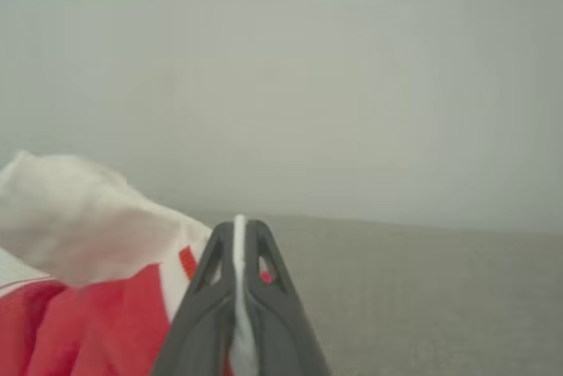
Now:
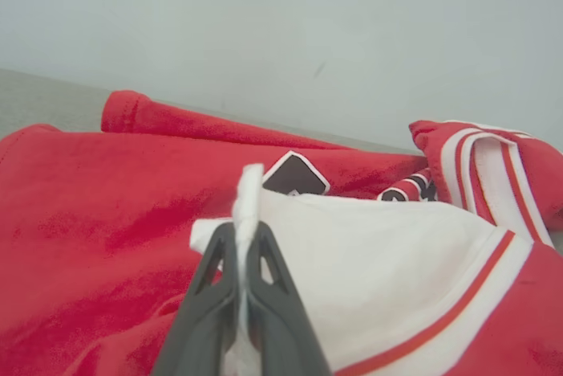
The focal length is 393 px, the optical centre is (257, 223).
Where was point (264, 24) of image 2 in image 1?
[191, 136]
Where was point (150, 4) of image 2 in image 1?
[89, 128]
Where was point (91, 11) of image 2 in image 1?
[35, 137]
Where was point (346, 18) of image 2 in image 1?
[258, 125]
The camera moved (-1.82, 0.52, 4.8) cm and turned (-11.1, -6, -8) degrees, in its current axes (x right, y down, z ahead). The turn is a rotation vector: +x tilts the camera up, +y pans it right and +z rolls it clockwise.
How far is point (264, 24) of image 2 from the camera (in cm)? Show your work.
Same point in image 1: (191, 136)
Lens distortion: small
Without the rotation = (191, 136) rotated by (11.1, 6, 8) degrees = (249, 47)
Disparity in y = 47 - 24 = 23 px
Pixels from centre = 47 - 223 = -176 px
Depth = (focal length * move down - pixels from centre * move ahead) / disparity = (393 * 0.52 - (-176) * 4.8) / 23 = (204.36 - (-844.8)) / 23 = 1049.16 / 23 = 45.6 cm
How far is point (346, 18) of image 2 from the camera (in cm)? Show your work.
Same point in image 1: (258, 125)
Lens distortion: small
Without the rotation = (258, 125) rotated by (11.1, 6, 8) degrees = (321, 42)
Disparity in x = 321 - 346 = -25 px
Pixels from centre = 321 - 257 = 64 px
Depth = (focal length * move right - pixels from centre * move ahead) / disparity = (393 * (-1.82) - 64 * 4.8) / (-25) = (-715.26 - 307.2) / (-25) = -1022.46 / (-25) = 40.9 cm
